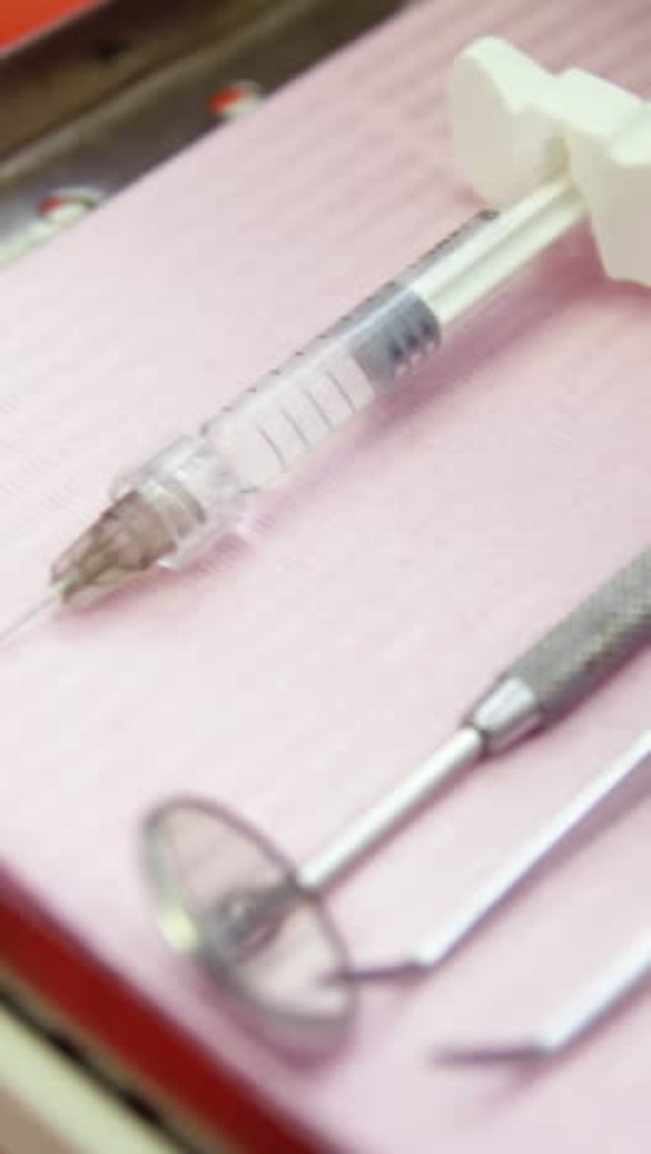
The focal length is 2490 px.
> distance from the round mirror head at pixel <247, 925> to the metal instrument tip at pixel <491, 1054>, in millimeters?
~21 mm
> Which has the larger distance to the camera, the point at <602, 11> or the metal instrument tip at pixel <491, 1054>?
the point at <602, 11>
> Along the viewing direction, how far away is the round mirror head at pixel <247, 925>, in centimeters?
~19.4 cm
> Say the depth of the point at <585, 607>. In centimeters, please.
~21.7 cm
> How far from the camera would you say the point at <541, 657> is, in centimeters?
~21.4 cm
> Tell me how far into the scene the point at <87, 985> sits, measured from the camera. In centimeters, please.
~20.6 cm
